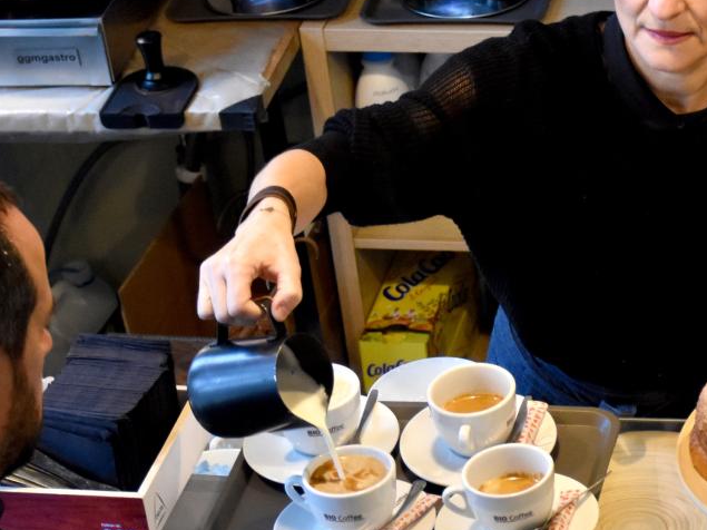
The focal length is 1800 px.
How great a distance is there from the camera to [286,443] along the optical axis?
2.07m

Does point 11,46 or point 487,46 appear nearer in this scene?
point 487,46

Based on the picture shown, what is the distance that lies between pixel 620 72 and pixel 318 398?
0.66 metres

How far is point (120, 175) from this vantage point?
14.8 ft

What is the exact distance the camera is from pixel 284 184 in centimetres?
216

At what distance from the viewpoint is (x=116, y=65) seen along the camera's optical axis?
358 cm

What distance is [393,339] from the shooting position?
12.9 feet

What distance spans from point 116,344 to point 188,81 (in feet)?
4.56

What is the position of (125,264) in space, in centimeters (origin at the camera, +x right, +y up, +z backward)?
(-57, 0, -462)

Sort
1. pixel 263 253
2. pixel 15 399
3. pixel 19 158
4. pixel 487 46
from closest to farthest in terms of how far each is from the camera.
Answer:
pixel 15 399, pixel 263 253, pixel 487 46, pixel 19 158

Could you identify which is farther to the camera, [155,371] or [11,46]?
[11,46]

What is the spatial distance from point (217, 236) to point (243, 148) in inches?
8.6

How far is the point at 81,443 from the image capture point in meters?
1.99

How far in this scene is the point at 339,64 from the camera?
3.71 metres

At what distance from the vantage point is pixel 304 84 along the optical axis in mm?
4248

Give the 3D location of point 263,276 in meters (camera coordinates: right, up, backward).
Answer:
(-0.10, -0.01, -1.97)

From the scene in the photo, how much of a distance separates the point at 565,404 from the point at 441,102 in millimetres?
487

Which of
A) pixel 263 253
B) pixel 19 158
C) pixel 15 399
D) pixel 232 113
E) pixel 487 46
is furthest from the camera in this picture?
pixel 19 158

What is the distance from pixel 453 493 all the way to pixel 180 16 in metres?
2.01

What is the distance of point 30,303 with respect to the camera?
1.67m

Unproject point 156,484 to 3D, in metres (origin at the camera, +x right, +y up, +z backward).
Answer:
(-0.21, -0.24, -1.98)

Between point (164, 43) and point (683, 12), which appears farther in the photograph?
point (164, 43)

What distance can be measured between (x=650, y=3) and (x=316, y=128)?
1.66 metres
